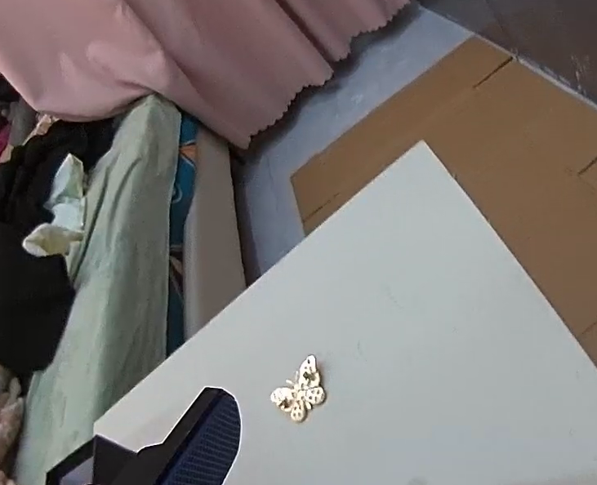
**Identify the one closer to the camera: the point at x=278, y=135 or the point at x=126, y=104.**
point at x=126, y=104

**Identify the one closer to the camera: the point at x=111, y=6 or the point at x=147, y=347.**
point at x=147, y=347

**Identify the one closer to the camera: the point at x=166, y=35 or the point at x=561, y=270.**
point at x=561, y=270

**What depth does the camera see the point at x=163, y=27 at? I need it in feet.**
4.4

